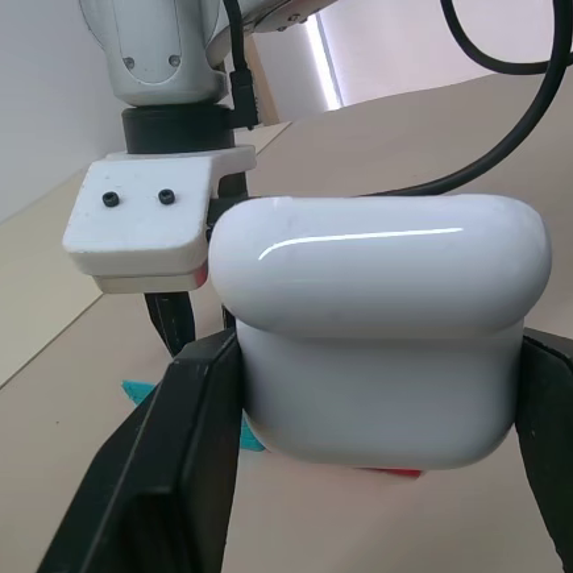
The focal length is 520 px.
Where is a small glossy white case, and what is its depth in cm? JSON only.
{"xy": [381, 308], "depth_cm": 7.4}
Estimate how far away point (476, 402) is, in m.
0.086
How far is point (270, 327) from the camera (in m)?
0.078
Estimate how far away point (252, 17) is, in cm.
21.9
